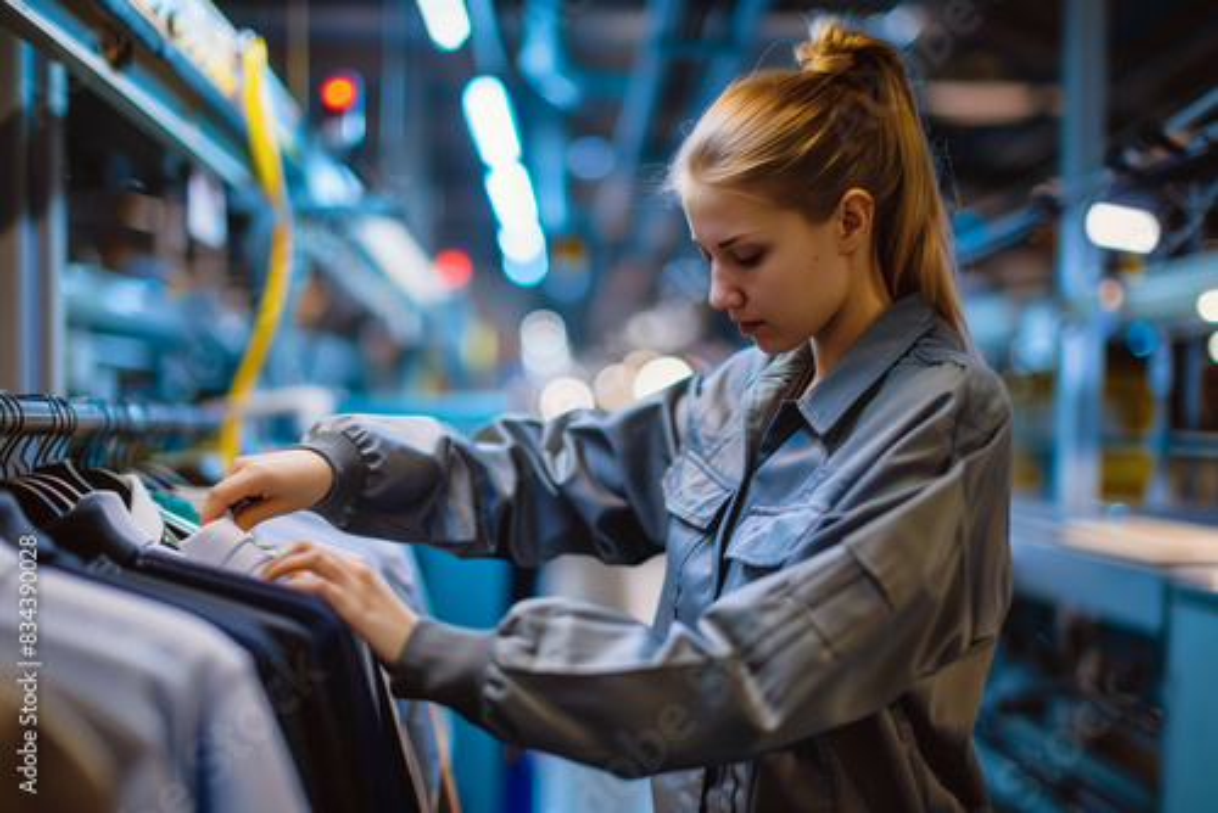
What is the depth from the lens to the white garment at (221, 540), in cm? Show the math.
Opposite edges: (204, 525), (259, 576)
True size parallel to the image plane ≈ 7.4 cm
Size in the image = √((259 − 204)² + (576 − 525)²) = 75 px
Focal length ≈ 780 px
Distance = focal length × true size ÷ size in the image = 780 × 7.4 ÷ 75 = 77.0 cm
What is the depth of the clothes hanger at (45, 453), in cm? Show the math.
Opposite edges: (56, 397), (56, 513)
True size parallel to the image plane ≈ 12.1 cm
Size in the image = 513 − 397 = 116 px
Distance = focal length × true size ÷ size in the image = 780 × 12.1 ÷ 116 = 81.4 cm
